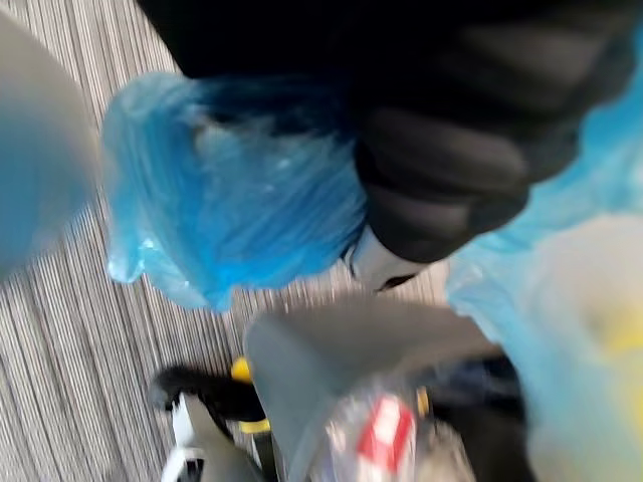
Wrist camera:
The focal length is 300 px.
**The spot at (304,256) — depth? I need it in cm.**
9.7 cm

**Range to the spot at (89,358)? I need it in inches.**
17.1 in

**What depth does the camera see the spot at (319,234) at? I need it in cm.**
9.1 cm

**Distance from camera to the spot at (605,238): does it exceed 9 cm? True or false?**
true

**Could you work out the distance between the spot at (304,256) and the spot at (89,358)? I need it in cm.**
50.0 cm

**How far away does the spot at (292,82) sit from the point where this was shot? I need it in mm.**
78 mm

